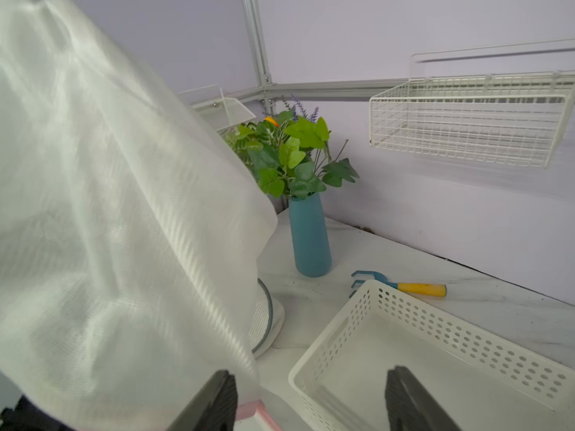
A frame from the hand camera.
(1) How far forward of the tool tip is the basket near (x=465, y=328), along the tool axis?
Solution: roughly 10.6 in
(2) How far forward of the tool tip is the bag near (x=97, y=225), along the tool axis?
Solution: roughly 1.9 in
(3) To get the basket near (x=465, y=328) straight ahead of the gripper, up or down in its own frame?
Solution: down
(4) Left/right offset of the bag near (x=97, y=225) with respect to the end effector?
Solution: 3.9 in left
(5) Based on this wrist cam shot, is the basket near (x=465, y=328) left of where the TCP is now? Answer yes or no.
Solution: no
